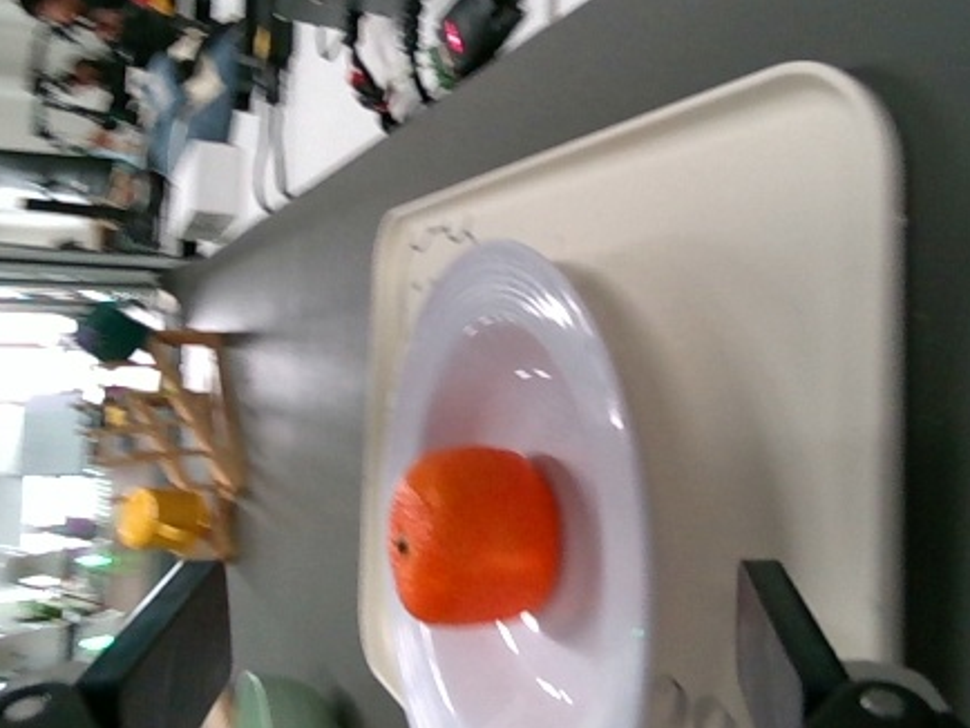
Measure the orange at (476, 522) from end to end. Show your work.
Actual span ~ 6.6 cm
Opposite edges: (476, 445), (476, 624)
Span in pixels = 624 - 445 = 179 px
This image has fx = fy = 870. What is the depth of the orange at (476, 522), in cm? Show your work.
Distance = focal length * actual span / span in pixels = 870 * 6.6 / 179 = 32.1 cm
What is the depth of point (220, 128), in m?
1.14
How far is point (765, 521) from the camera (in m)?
0.24
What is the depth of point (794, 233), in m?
0.24
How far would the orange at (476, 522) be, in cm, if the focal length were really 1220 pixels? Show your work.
Distance = focal length * actual span / span in pixels = 1220 * 6.6 / 179 = 45.0 cm
